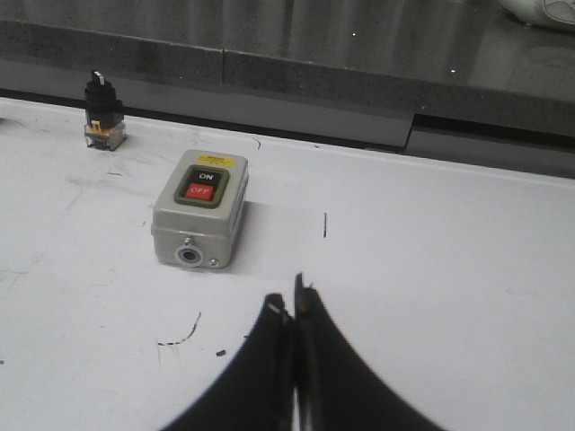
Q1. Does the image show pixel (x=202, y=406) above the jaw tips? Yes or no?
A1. no

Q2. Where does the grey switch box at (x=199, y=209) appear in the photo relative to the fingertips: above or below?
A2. above

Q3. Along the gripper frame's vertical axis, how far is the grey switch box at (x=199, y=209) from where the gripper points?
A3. 0.040 m down

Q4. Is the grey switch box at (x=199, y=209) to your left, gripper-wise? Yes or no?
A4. yes

